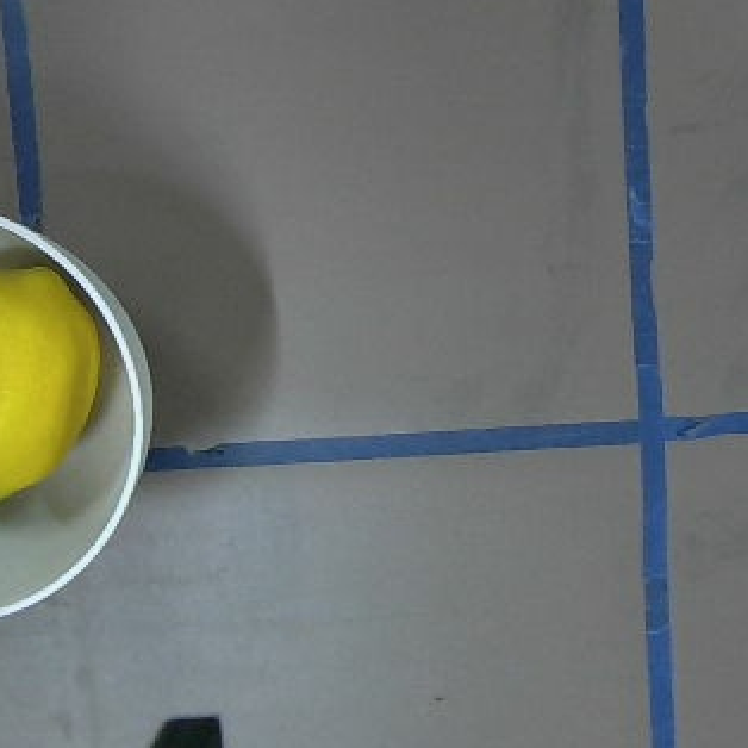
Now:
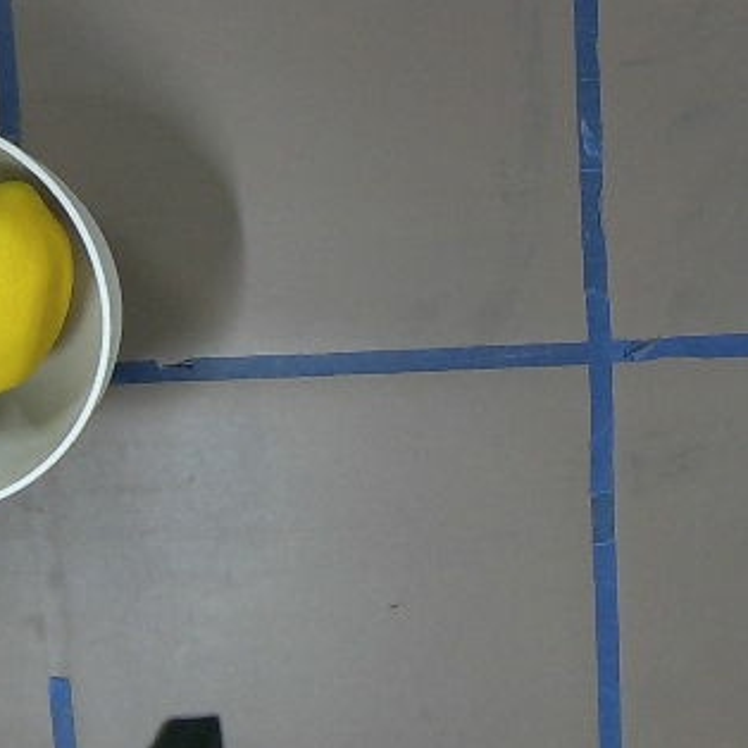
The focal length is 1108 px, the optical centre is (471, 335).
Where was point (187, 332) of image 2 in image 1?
[218, 416]
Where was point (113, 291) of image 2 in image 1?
[142, 379]
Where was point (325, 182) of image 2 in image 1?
[361, 258]
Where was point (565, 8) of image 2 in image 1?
[610, 73]
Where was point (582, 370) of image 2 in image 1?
[633, 449]
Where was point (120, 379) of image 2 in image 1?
[150, 468]
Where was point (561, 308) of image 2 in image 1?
[610, 385]
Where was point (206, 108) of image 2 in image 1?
[235, 183]
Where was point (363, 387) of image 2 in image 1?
[403, 470]
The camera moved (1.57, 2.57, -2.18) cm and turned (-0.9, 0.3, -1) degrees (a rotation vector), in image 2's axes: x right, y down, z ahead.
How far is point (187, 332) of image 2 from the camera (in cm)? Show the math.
In image 1: (218, 416)
Lens distortion: small
With the camera's turn undone = (218, 416) rotated by (0.9, -0.3, 1) degrees = (211, 394)
Disparity in y = 394 - 332 = 62 px
Pixels from centre = 394 - 335 = 59 px
Depth = (focal length * move down - pixels from centre * move ahead) / disparity = (1108 * 2.57 - 59 * (-2.18)) / 62 = (2847.56 - (-128.62)) / 62 = 2976.18 / 62 = 48.0 cm
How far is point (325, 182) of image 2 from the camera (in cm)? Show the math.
In image 1: (361, 258)
Lens distortion: small
With the camera's turn undone = (361, 258) rotated by (0.9, -0.3, 1) degrees = (357, 238)
Disparity in y = 238 - 182 = 56 px
Pixels from centre = 238 - 335 = -97 px
Depth = (focal length * move down - pixels from centre * move ahead) / disparity = (1108 * 2.57 - (-97) * (-2.18)) / 56 = (2847.56 - 211.46) / 56 = 2636.1 / 56 = 47.1 cm
